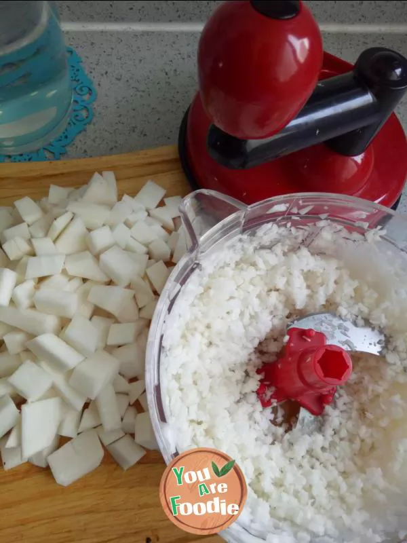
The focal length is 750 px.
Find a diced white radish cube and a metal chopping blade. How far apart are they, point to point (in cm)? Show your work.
Diced white radish cube: pixel (39, 425), depth: about 41.0 cm
Metal chopping blade: pixel (341, 339), depth: about 43.6 cm
Offset across the image: about 17.5 cm
Depth offset = 43.6 - 41.0 = 2.6 cm
Straight-line distance = sqrt(offset across the image^2 + depth offset^2) = sqrt(17.5^2 + 2.6^2) = 17.7 cm
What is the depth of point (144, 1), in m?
0.537
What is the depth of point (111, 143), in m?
0.510
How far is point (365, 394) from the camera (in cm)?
44.2
